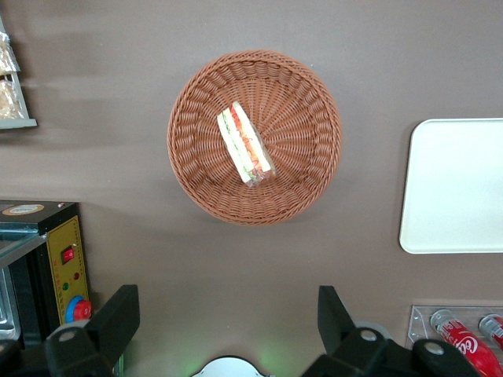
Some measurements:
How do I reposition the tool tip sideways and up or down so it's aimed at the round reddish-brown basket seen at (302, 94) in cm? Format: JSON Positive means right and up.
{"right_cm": 9.8, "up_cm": 15.8}
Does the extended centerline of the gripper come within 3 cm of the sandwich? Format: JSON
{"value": false}
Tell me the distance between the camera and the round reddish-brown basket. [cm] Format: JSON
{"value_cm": 51.9}
